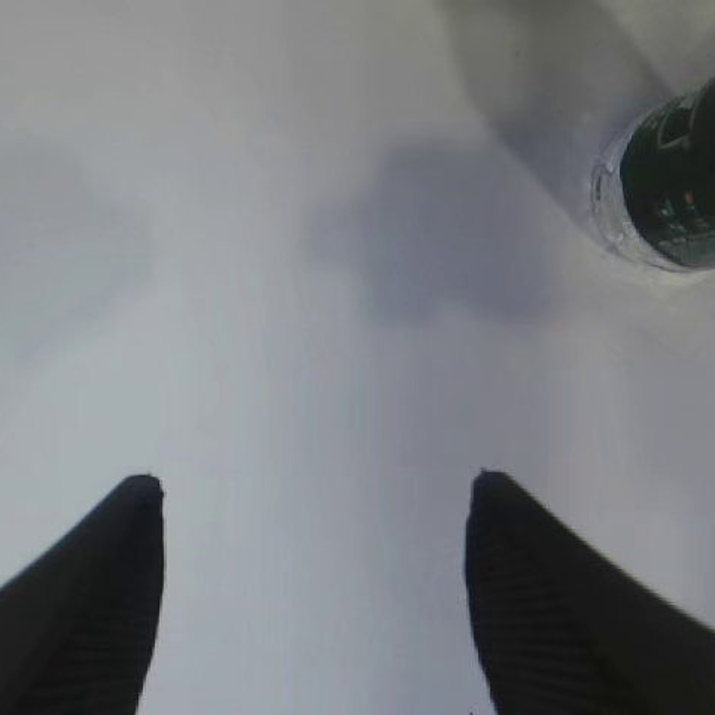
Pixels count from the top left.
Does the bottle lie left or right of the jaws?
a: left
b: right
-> b: right
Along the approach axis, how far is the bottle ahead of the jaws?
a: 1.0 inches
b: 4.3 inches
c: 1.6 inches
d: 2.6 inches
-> b: 4.3 inches
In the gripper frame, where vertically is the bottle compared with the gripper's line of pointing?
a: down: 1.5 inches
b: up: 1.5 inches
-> b: up: 1.5 inches
